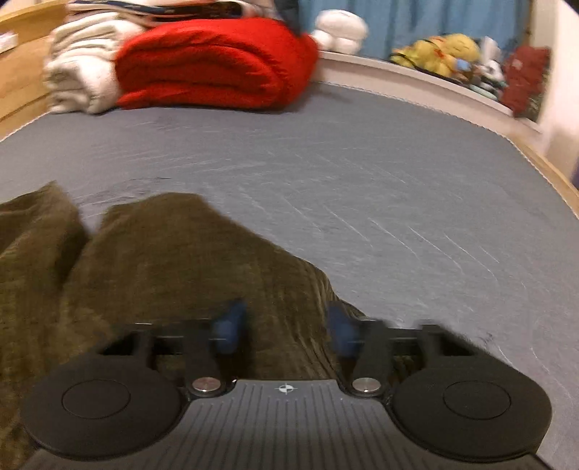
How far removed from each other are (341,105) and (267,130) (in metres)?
0.34

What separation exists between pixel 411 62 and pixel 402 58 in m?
0.07

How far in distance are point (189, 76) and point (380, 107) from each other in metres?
0.59

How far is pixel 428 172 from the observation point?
1.391 feet

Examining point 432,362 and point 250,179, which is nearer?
point 432,362

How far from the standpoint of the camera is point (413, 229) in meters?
0.30

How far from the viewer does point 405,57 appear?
97.2cm

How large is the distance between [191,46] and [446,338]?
71.1cm

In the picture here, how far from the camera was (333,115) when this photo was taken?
2.047ft

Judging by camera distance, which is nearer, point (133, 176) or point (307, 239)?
point (307, 239)

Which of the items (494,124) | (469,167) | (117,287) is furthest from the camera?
(494,124)

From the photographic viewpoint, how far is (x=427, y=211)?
0.33 meters

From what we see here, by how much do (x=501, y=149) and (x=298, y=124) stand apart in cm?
72.4

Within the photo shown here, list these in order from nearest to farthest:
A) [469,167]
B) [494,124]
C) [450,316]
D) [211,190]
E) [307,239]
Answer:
[450,316] < [307,239] < [211,190] < [469,167] < [494,124]

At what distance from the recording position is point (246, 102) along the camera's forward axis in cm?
58.3

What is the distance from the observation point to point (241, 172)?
0.37 m

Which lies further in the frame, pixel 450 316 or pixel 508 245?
pixel 508 245

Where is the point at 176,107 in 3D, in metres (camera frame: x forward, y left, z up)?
(0.646, 0.317, 0.387)

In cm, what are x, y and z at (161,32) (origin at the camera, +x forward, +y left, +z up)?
(47.7, 32.5, 54.4)

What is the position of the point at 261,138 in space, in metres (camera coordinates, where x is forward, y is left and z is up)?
(0.467, 0.048, 0.193)

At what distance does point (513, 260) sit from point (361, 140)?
36.2 centimetres

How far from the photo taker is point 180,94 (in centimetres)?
61.0

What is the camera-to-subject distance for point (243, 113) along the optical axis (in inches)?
23.40
